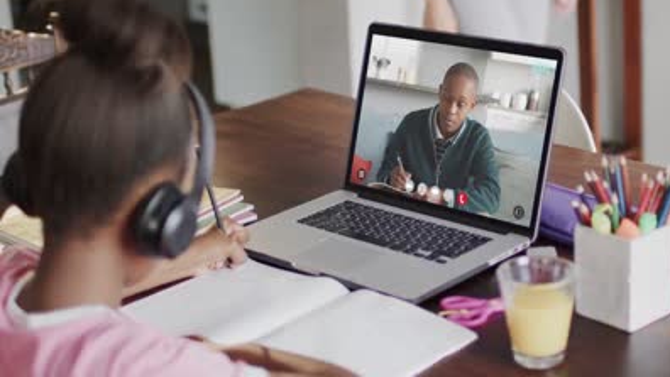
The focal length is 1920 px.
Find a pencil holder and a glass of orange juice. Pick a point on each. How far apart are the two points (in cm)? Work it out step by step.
Pencil holder: pixel (626, 276), depth ≈ 205.6 cm
Glass of orange juice: pixel (537, 308), depth ≈ 199.7 cm
Gap in the image plane ≈ 10.5 cm
Depth gap = 205.6 - 199.7 = 5.9 cm
Straight-line distance = sqrt(gap in the image plane^2 + depth gap^2) = sqrt(10.5^2 + 5.9^2) = 12.0 cm
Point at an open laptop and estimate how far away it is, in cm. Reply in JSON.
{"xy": [428, 166], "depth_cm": 237.4}
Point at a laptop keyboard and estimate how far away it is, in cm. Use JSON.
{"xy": [395, 230], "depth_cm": 234.6}
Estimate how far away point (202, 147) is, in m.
1.864
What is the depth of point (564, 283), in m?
2.022
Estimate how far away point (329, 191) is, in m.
2.527
